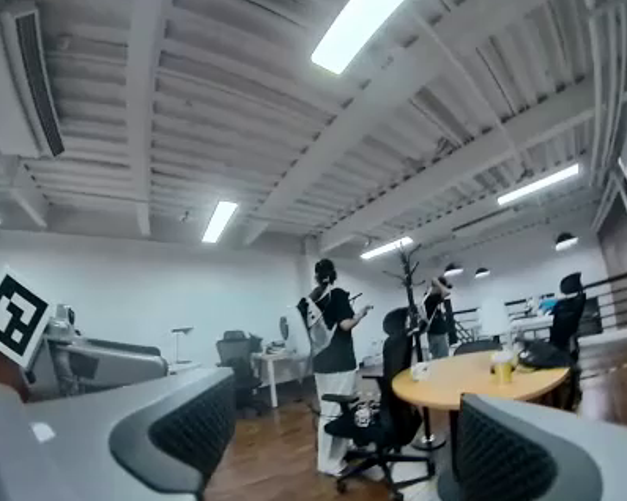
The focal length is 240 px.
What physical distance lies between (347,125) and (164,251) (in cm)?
329.3

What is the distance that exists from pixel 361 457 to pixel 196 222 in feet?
13.246

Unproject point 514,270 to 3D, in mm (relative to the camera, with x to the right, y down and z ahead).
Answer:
(3949, 359, 3739)

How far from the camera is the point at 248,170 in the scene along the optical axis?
9.247 ft

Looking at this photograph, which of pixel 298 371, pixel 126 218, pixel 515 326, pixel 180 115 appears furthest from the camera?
pixel 298 371

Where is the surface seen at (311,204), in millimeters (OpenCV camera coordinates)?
(-43, -745, 3774)

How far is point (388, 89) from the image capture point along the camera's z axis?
5.316ft

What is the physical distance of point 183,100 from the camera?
5.661ft

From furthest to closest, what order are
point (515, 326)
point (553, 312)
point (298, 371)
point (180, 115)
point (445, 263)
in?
1. point (445, 263)
2. point (298, 371)
3. point (515, 326)
4. point (180, 115)
5. point (553, 312)

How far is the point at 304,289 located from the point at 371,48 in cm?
409.5

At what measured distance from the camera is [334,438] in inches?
55.08

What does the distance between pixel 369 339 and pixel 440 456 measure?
12.650 ft

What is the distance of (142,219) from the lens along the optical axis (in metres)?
2.970

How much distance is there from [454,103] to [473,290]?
372.3 centimetres

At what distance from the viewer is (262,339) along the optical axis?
3.859 meters

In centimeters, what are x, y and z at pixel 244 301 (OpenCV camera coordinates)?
(-120.3, 88.4, 404.7)

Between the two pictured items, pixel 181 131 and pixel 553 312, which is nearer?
pixel 553 312

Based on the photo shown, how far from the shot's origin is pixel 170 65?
140.0cm

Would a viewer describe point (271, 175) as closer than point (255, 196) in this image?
Yes

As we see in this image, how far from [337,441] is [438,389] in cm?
97.2

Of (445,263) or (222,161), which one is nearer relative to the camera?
(222,161)

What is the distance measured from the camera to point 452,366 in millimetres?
1238

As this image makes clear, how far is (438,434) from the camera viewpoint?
5.046 feet
